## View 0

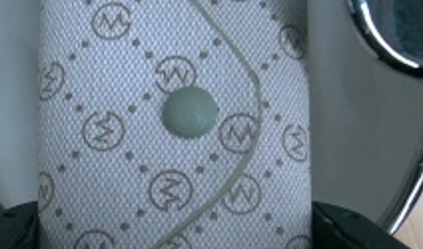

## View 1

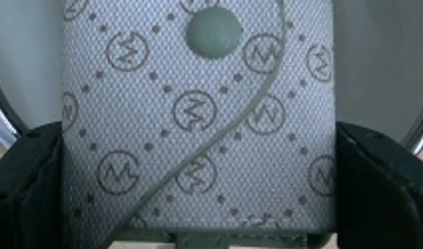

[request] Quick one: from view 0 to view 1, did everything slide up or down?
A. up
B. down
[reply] A
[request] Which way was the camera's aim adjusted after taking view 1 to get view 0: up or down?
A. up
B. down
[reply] A
